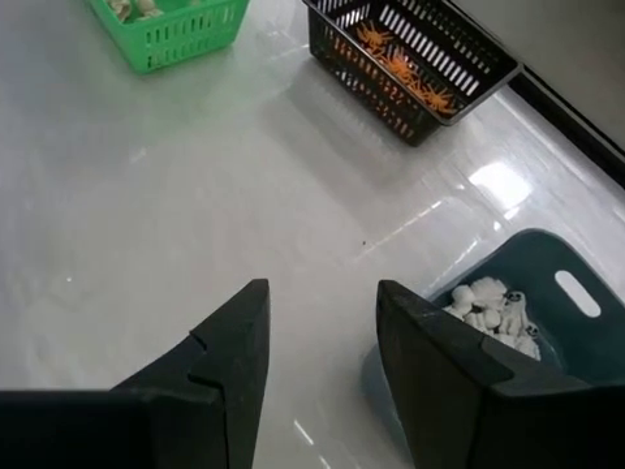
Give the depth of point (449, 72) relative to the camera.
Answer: Roughly 38.4 centimetres.
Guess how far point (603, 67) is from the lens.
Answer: Roughly 190.4 centimetres.
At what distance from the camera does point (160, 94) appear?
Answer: Roughly 32.4 centimetres.
